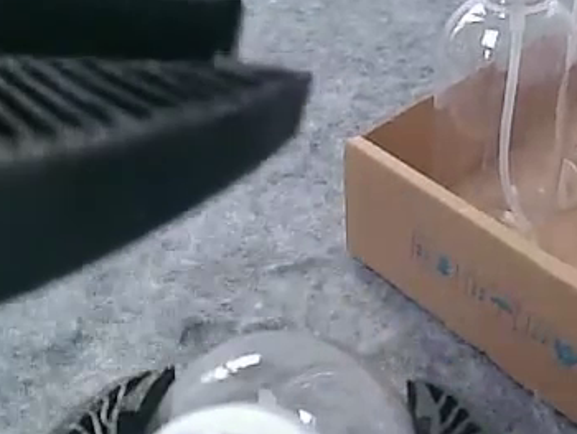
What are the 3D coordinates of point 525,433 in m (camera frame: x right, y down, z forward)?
(0.071, 0.065, 0.219)

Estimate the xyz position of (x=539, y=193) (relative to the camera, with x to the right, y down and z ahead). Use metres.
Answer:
(0.095, -0.009, 0.279)

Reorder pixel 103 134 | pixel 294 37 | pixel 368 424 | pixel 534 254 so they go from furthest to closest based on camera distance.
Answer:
1. pixel 294 37
2. pixel 534 254
3. pixel 368 424
4. pixel 103 134

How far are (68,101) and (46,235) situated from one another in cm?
1.6

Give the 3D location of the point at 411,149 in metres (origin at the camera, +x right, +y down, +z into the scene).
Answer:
(0.046, -0.025, 0.277)

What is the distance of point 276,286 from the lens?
26.9 centimetres

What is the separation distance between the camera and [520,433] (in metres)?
0.219

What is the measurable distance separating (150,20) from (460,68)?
5.93 inches

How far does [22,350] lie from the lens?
26.2 centimetres

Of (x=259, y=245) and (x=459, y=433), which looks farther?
(x=259, y=245)

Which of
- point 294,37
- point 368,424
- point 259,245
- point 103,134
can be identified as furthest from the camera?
point 294,37

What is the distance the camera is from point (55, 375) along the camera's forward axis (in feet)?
0.828

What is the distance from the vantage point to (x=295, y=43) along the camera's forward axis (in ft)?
1.357

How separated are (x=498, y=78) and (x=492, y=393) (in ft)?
0.323

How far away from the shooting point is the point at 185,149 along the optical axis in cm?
8.9

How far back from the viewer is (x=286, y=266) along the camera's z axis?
27.6 centimetres

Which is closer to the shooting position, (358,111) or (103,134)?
(103,134)

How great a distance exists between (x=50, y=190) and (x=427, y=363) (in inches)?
7.28

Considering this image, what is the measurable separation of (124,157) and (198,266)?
202 mm

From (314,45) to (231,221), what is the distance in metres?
0.153

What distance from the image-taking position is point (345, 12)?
0.438 metres

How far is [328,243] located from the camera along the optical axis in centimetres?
28.5

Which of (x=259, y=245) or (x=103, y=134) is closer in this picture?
(x=103, y=134)
